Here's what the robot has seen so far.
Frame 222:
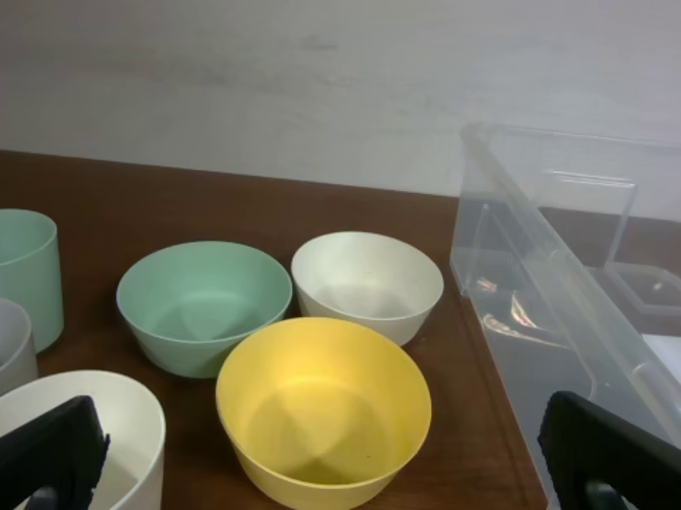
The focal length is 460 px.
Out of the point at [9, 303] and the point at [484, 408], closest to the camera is the point at [9, 303].
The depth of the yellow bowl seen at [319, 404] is 12 inches.
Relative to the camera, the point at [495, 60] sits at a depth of 21 inches.
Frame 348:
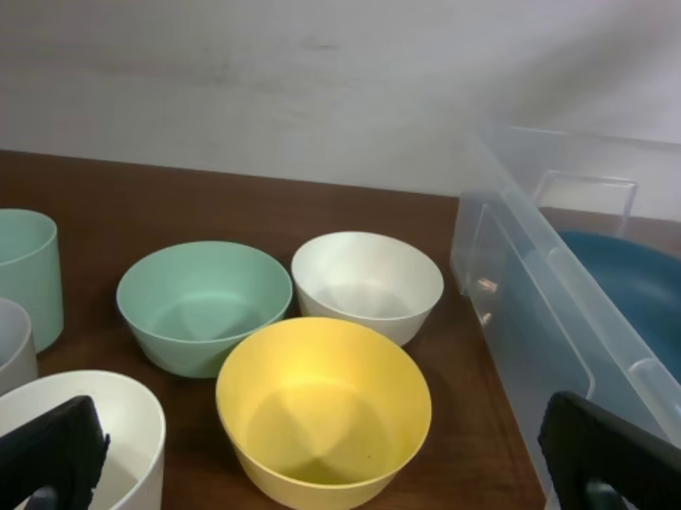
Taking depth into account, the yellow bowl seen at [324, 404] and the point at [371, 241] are 6 inches apart.
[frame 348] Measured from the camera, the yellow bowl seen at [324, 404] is 12 inches away.
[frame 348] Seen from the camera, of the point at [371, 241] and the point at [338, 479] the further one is the point at [371, 241].
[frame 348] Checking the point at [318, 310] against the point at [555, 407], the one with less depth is the point at [555, 407].
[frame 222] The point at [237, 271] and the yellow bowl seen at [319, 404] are 5 inches apart.
